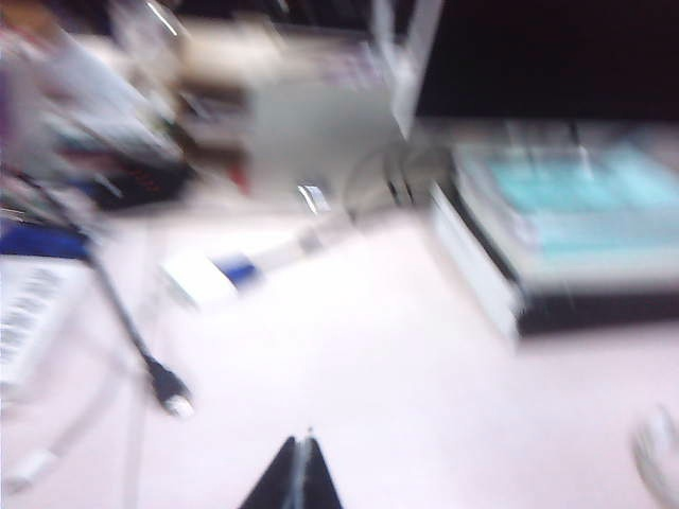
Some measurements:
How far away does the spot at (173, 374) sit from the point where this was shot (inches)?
14in.
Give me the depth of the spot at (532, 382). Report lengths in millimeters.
430mm.
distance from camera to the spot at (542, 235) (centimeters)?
45cm.
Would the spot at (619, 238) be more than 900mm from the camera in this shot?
No.
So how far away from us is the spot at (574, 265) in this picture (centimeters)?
46cm.
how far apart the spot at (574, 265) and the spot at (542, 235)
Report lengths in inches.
2in.
